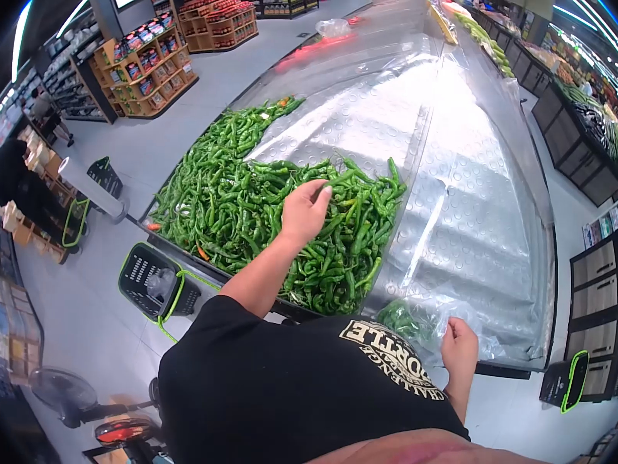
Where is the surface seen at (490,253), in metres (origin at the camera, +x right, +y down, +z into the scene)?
(0.491, 0.060, 0.505)

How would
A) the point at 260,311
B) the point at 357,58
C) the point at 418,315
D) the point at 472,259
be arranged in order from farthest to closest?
1. the point at 357,58
2. the point at 472,259
3. the point at 418,315
4. the point at 260,311

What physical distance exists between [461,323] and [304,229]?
37.9cm

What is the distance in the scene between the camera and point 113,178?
5.652ft

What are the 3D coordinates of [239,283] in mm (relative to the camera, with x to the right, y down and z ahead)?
(-127, 94, 417)

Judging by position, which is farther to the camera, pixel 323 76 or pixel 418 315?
pixel 323 76

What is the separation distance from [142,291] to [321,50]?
181.0 centimetres

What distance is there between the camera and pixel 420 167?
0.537 meters

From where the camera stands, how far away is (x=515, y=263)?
489 millimetres

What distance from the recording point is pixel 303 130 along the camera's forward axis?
0.589m

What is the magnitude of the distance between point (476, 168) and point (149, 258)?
6.013 ft

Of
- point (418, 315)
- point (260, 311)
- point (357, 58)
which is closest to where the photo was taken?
point (260, 311)

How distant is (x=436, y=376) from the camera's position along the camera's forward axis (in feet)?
1.610

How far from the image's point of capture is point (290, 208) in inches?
17.79

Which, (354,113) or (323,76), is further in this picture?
(323,76)

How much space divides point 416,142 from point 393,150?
0.068 meters

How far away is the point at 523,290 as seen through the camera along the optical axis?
0.480 meters

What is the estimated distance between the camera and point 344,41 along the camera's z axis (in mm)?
864

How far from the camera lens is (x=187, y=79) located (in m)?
2.422

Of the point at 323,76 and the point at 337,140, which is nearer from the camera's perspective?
the point at 337,140

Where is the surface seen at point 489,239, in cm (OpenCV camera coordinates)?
(48.7, 2.1, 50.8)

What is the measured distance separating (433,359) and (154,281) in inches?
61.66

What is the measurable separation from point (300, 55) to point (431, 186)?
38.82 inches
